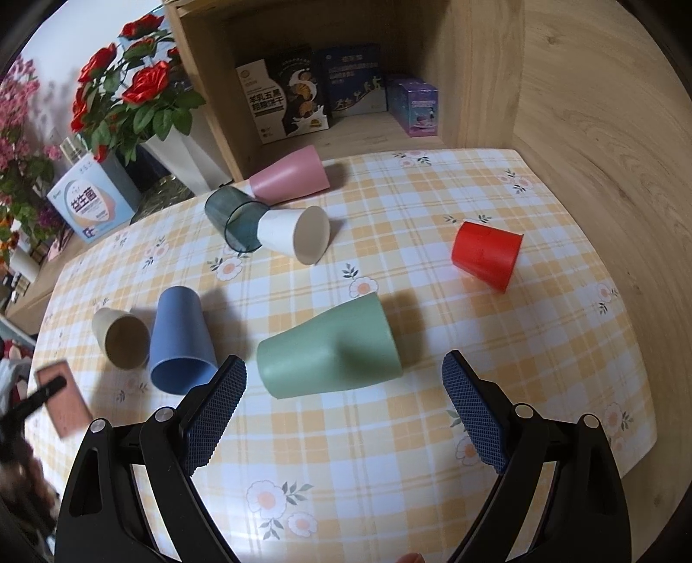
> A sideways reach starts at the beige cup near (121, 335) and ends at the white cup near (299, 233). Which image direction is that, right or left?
Right
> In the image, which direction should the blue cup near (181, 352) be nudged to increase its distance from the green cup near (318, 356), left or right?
Left
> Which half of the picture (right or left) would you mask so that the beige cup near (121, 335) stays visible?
Right
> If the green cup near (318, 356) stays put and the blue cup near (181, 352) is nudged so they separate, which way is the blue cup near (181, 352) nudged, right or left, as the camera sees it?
Left
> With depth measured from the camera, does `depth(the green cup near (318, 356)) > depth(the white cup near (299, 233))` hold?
No
